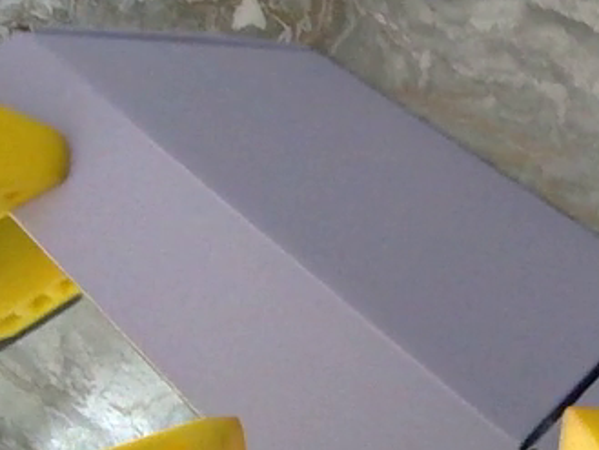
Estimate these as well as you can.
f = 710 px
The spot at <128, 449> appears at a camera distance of 0.09 m.
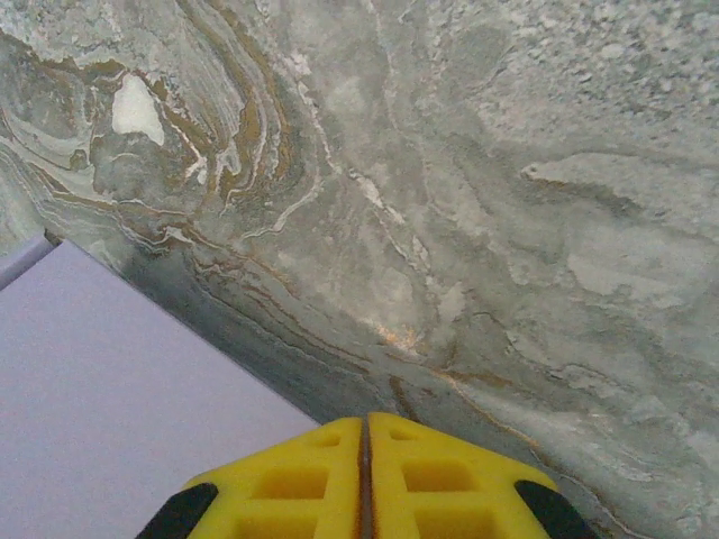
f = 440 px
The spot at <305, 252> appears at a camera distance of 0.11 m.
